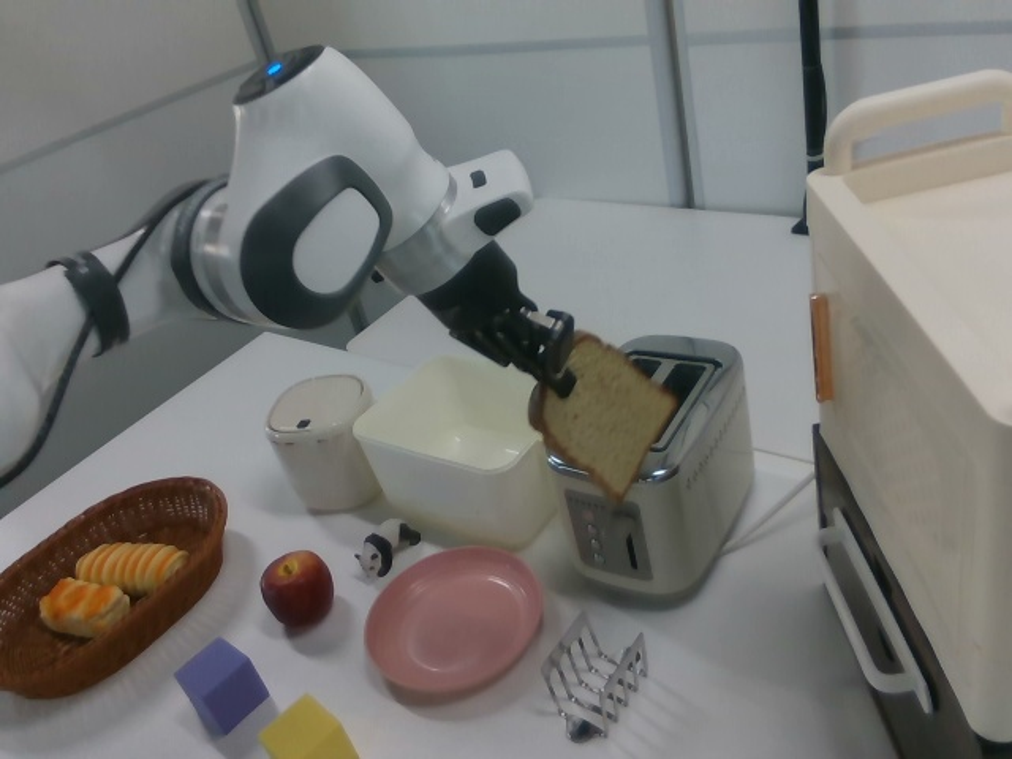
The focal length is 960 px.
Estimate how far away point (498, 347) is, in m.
0.79
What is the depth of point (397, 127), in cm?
63.9
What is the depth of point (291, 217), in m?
0.58
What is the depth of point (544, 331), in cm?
74.8
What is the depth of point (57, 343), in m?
0.60
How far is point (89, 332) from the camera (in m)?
0.62
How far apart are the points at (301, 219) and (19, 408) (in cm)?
19.1
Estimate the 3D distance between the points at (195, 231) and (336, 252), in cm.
10.0
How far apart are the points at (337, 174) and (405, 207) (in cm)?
6.5
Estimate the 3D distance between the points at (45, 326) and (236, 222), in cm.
13.4
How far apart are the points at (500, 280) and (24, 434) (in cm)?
34.6
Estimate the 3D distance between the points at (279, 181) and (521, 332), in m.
0.24
